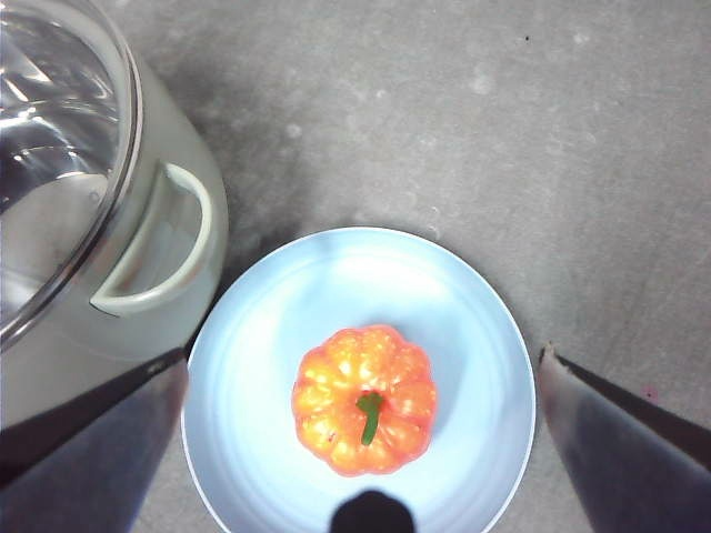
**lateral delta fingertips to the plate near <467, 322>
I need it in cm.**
6.5 centimeters right.

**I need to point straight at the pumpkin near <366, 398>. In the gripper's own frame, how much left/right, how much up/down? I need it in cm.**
0.1 centimeters right and 8.0 centimeters down.

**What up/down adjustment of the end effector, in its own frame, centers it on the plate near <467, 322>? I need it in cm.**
7.5 centimeters down.

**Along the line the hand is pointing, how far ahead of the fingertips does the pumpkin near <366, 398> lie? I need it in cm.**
9.4 centimeters.

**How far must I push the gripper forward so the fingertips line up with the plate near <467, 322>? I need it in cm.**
16.4 centimeters.

